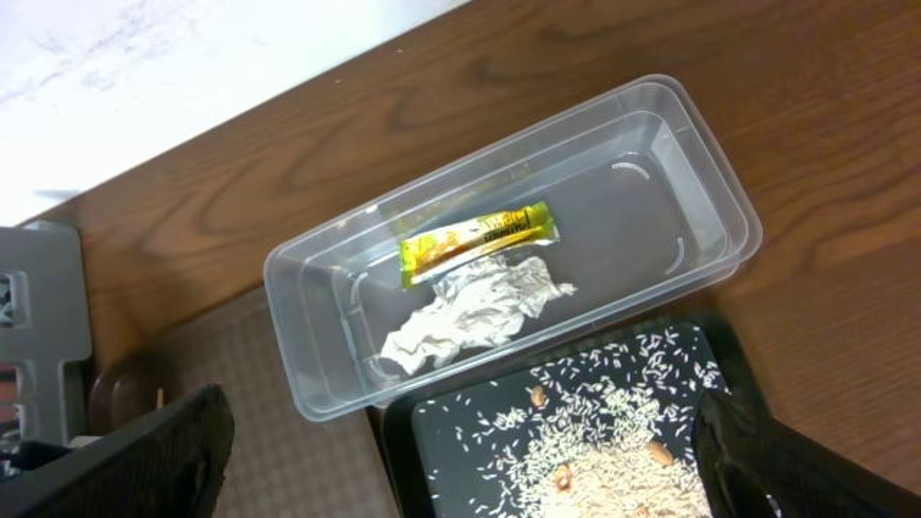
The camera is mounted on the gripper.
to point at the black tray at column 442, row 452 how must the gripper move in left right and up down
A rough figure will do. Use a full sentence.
Depth aside, aligning with the black tray needs a move of 1 in left and 10 in down.
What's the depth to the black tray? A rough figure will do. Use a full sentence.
From where the picture was taken, the black tray is about 15 in away.
